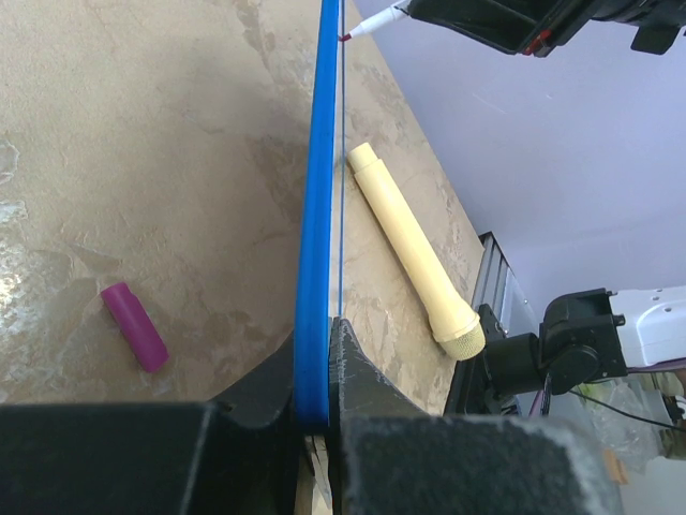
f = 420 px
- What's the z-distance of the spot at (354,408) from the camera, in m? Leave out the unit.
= 0.074
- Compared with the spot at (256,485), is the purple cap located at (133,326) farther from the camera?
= yes
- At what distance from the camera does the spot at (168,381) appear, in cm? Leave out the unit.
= 19.5
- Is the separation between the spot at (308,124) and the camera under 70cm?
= yes
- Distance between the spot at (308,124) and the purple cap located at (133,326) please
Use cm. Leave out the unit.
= 24.6
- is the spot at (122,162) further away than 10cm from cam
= yes
